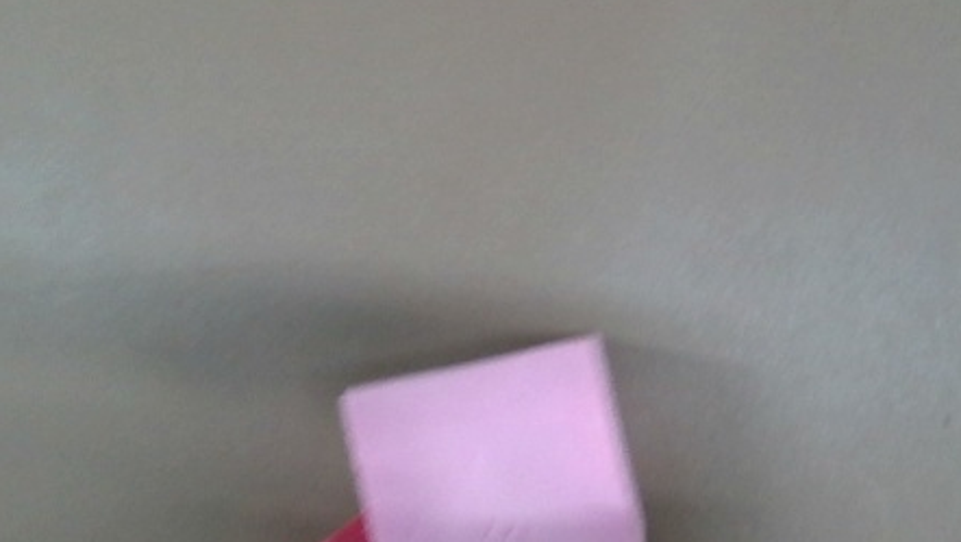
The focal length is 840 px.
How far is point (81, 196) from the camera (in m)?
0.28
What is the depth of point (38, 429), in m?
0.27
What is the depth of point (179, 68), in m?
0.28
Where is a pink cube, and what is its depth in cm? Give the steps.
Position in the image: (492, 464)
Opposite edges: (366, 514), (628, 457)
Size in the image = sqrt((628 - 366)**2 + (514 - 457)**2) = 268 px
Real size ~ 6.6 cm
Distance = focal length * real size / size in the image = 840 * 6.6 / 268 = 20.7 cm
